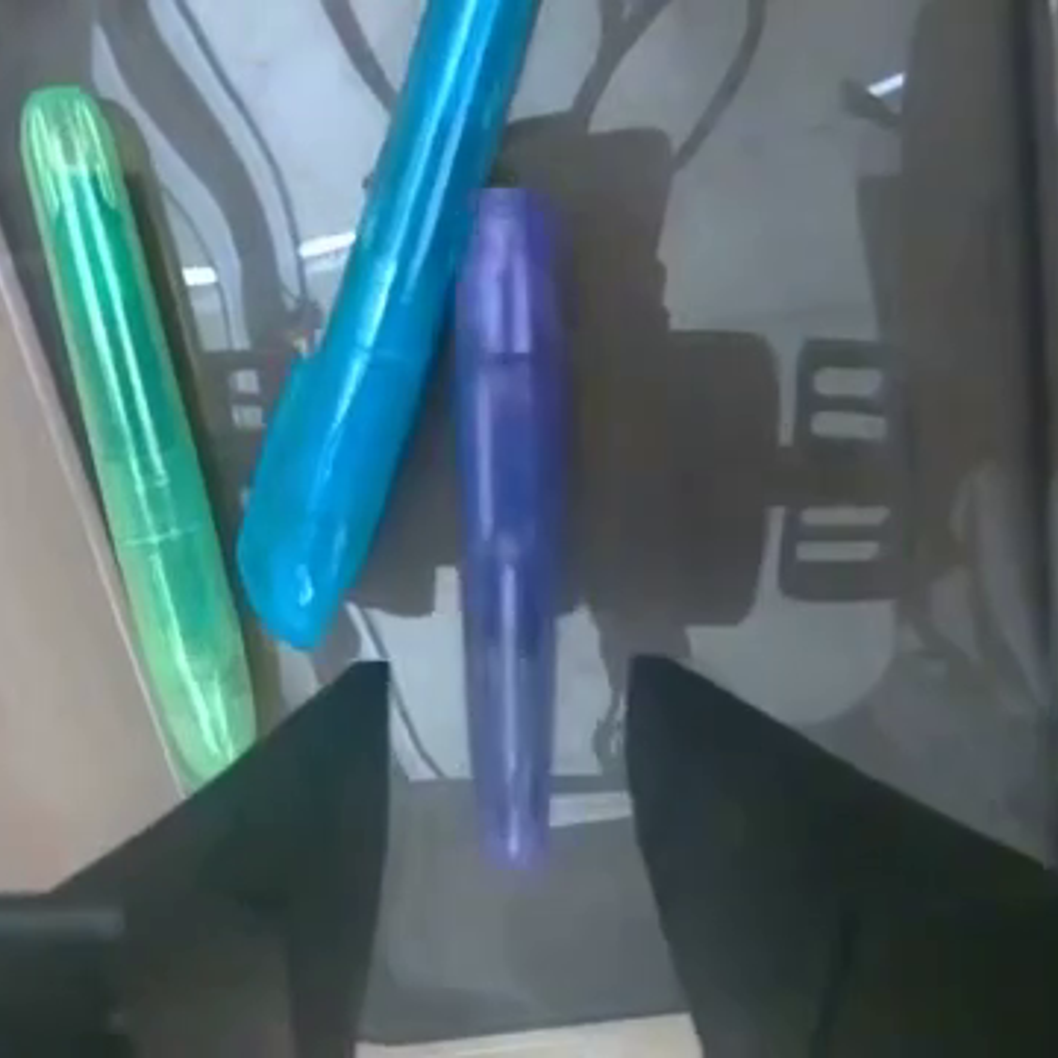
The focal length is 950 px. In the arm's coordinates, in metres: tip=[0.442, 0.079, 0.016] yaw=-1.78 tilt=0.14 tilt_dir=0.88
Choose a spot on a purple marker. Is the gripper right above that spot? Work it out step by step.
Purple marker: pixel (506, 501)
Where the gripper would land: (521, 680)
Offset right in the picture ≈ -0.002 m
Offset up in the picture ≈ 0.022 m
Picture right, in the arm's axes = (cos(yaw), sin(yaw)) = (cos(-1.78), sin(-1.78)) = (-0.208, -0.978)
Picture up, in the arm's axes = (-sin(yaw), cos(yaw)) = (0.978, -0.208)
Move = offset right · picture right + offset up · picture up = -0.002 · (-0.208, -0.978) + 0.022 · (0.978, -0.208) = (0.022, -0.003) m
New position = tip + move = (0.442, 0.079) + (0.022, -0.003) = (0.464, 0.076) m
Distance to move = √(0.022² + (-0.003)²) = 0.022 m
Lined up (within 0.02 m)? 0.022 ≥ 0.02, so no
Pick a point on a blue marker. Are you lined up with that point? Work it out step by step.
Blue marker: pixel (374, 324)
Where the gripper would land: (521, 680)
Offset right in the picture ≈ -0.017 m
Offset up in the picture ≈ 0.041 m
Picture right, in the arm's axes = (cos(yaw), sin(yaw)) = (cos(-1.78), sin(-1.78)) = (-0.208, -0.978)
Picture up, in the arm's axes = (-sin(yaw), cos(yaw)) = (0.978, -0.208)
Move = offset right · picture right + offset up · picture up = -0.017 · (-0.208, -0.978) + 0.041 · (0.978, -0.208) = (0.044, 0.008) m
New position = tip + move = (0.442, 0.079) + (0.044, 0.008) = (0.486, 0.087) m
Distance to move = √(0.044² + 0.008²) = 0.045 m
Lined up (within 0.02 m)? 0.045 ≥ 0.02, so no
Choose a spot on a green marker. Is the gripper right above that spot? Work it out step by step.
Green marker: pixel (130, 471)
Where the gripper would land: (521, 680)
Offset right in the picture ≈ -0.047 m
Offset up in the picture ≈ 0.024 m
Picture right, in the arm's axes = (cos(yaw), sin(yaw)) = (cos(-1.78), sin(-1.78)) = (-0.208, -0.978)
Picture up, in the arm's axes = (-sin(yaw), cos(yaw)) = (0.978, -0.208)
Move = offset right · picture right + offset up · picture up = -0.047 · (-0.208, -0.978) + 0.024 · (0.978, -0.208) = (0.033, 0.041) m
New position = tip + move = (0.442, 0.079) + (0.033, 0.041) = (0.475, 0.120) m
Distance to move = √(0.033² + 0.041²) = 0.053 m
Lined up (within 0.02 m)? 0.053 ≥ 0.02, so no
